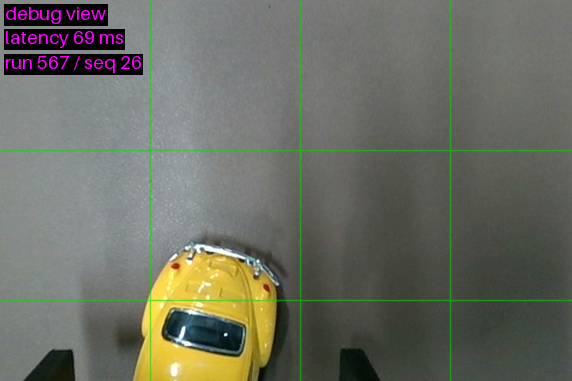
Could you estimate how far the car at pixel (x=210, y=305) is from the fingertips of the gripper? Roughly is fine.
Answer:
3 centimetres away.
